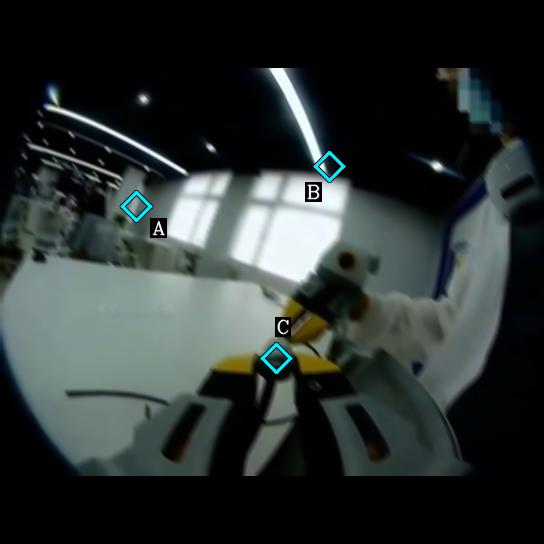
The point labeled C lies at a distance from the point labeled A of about 6.61 meters.
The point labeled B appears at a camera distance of 2.43 meters.
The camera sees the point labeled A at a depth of 4.36 meters.
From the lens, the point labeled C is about 0.10 meters away.
